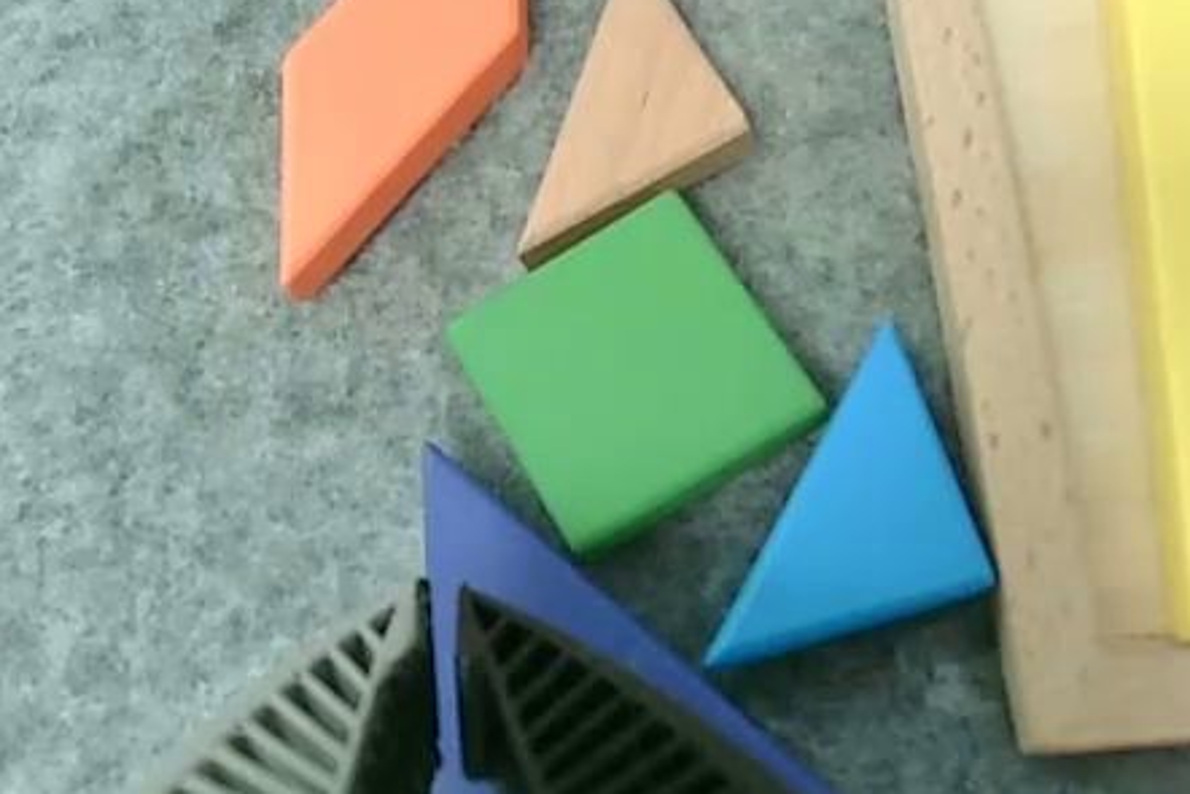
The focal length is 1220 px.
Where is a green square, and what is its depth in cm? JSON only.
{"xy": [636, 367], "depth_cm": 14.9}
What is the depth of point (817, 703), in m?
0.145
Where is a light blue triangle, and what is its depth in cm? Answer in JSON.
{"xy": [860, 510], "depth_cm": 13.7}
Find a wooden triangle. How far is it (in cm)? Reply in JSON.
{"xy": [636, 111], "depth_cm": 16.2}
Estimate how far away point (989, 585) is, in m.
0.135
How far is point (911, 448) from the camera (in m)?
0.138
